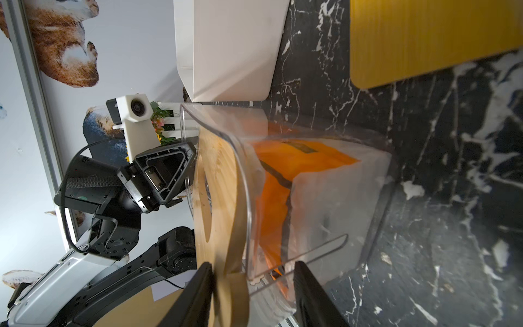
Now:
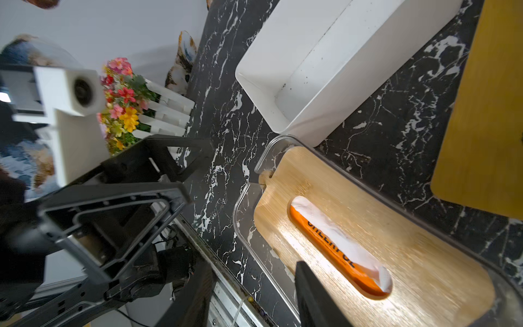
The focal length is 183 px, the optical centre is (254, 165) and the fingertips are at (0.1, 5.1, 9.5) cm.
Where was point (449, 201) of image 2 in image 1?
[376, 86]
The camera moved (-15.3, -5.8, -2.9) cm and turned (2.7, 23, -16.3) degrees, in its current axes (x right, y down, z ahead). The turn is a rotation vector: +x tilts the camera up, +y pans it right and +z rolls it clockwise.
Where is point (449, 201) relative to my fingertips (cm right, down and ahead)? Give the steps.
Match in image 1: (376, 86)
Lens distortion: small
Without the rotation = (376, 86) rotated by (-2.7, -23, 16.3) degrees = (301, 129)
Disparity in x = 301 - 449 = -148 px
Pixels from centre = 301 - 254 = 47 px
Depth = (focal length * move right - pixels from centre * move ahead) / disparity = (183 * (-15.3) - 47 * (-2.9)) / (-148) = (-2799.9 - (-136.3)) / (-148) = -2663.6 / (-148) = 18.0 cm
Right of the camera ≈ 19.3 cm
Down from the camera ≈ 3.3 cm
Offset = (right, down, depth) - fingertips = (19.3, 3.3, 18.0) - (0.1, 5.1, 9.5) = (19.2, -1.8, 8.5) cm
If I closed now, would that point be between the fingertips? no
